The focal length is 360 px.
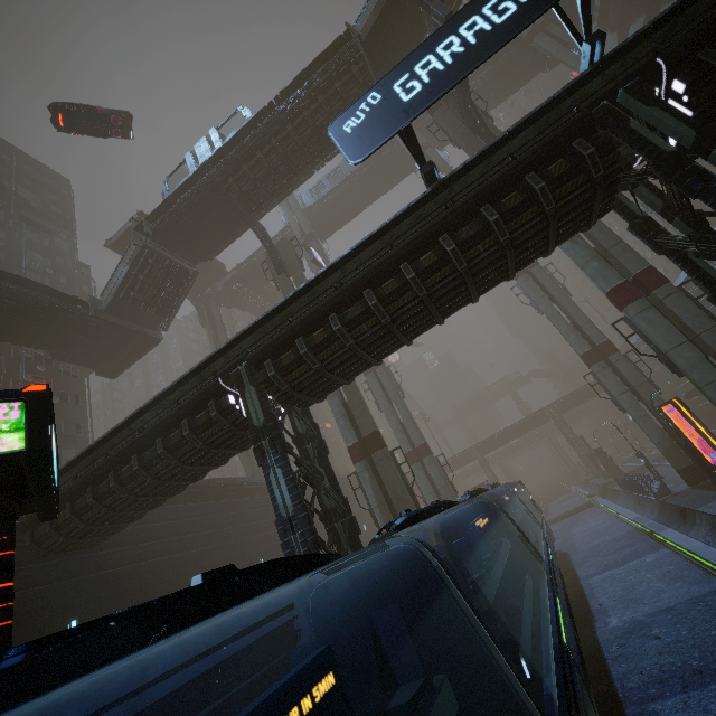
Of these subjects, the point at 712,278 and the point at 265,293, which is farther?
the point at 265,293

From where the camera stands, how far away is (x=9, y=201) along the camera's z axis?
38.7 m

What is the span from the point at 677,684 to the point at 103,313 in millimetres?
33503

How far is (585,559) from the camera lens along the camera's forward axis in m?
22.8

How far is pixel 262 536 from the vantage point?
87.8ft

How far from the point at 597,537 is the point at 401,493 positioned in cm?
1830

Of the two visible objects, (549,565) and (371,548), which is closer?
(549,565)

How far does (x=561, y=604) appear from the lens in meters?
10.5

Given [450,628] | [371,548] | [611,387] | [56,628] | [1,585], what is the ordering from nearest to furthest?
[450,628] < [1,585] < [56,628] < [611,387] < [371,548]

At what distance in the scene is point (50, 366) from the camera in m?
30.9

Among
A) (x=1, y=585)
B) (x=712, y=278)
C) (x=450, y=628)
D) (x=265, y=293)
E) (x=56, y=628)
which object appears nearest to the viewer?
(x=450, y=628)

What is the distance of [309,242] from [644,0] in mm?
38415

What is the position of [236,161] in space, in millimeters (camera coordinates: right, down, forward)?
(-8095, -13094, 23875)

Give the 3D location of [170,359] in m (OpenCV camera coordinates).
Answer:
(-40.14, 0.36, 76.69)

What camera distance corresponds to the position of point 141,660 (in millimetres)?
16406

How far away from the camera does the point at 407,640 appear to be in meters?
3.86

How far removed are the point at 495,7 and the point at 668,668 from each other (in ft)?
58.8

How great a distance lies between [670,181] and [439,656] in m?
11.2

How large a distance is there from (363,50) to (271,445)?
23.7 metres

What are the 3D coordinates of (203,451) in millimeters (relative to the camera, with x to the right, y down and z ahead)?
(-5667, 3417, 13094)

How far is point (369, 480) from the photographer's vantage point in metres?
19.8

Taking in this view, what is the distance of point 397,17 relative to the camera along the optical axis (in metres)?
22.8

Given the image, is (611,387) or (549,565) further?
(611,387)
